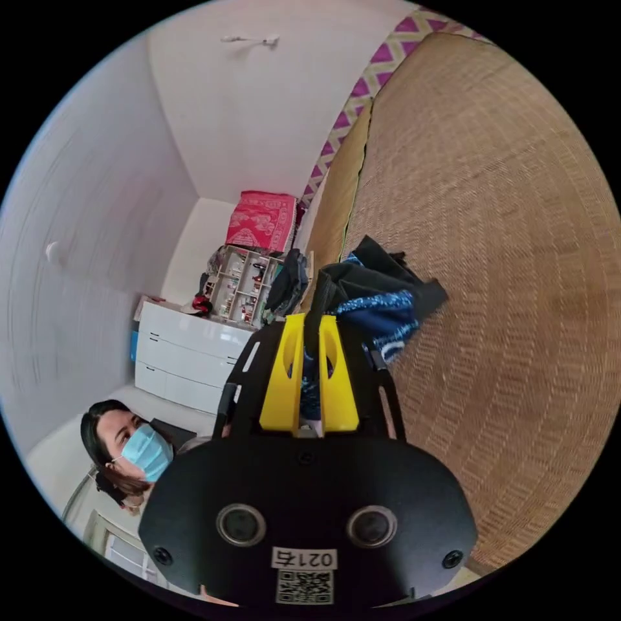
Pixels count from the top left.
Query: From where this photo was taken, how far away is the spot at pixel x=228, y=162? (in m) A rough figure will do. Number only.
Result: 2.29
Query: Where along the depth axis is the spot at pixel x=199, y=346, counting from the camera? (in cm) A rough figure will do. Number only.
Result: 285
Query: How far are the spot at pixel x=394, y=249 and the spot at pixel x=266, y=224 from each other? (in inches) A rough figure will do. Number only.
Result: 133
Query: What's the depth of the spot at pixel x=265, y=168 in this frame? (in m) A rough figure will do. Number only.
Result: 2.45
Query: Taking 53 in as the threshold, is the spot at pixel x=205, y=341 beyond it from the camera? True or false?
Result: true
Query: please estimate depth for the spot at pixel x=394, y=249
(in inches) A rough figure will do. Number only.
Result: 18
